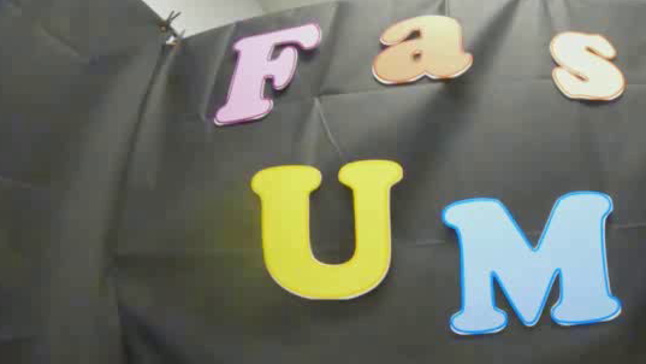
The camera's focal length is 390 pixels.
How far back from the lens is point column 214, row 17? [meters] 2.058 meters
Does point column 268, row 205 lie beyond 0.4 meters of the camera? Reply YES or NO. YES
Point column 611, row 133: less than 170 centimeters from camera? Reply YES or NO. YES
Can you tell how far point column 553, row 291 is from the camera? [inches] 26.0 inches
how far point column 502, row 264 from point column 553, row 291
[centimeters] 13.3 centimeters
